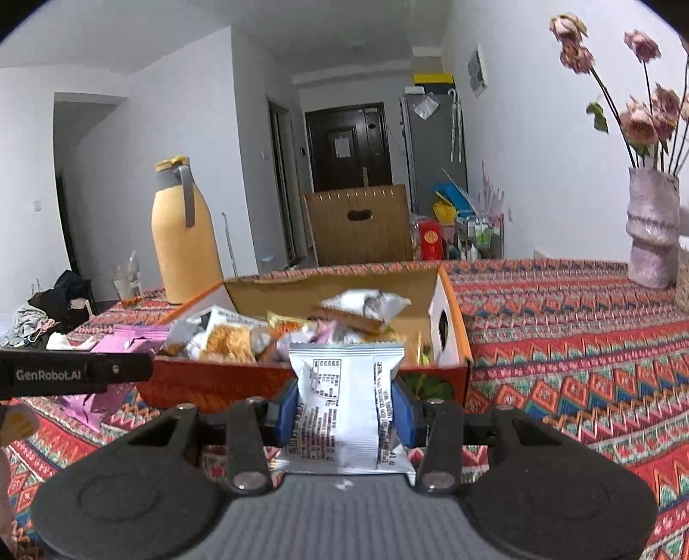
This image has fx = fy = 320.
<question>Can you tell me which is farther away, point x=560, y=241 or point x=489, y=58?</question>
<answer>Point x=489, y=58.</answer>
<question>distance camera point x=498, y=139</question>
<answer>About 1.61 m.</answer>
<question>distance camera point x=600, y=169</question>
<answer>About 0.68 m.</answer>
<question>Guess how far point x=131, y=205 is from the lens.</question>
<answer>About 2.71 m.</answer>
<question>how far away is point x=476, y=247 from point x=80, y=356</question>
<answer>About 2.02 m.</answer>
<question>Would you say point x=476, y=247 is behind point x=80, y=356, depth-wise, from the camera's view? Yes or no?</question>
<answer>Yes.</answer>
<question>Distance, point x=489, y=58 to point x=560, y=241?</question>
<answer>About 1.28 m.</answer>
